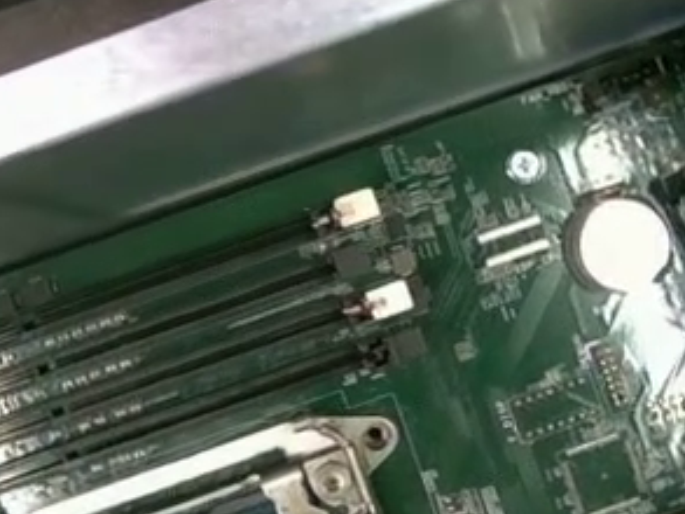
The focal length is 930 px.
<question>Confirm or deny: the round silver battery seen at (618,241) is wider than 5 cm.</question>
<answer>No</answer>
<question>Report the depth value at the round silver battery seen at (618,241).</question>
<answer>20.5 cm</answer>
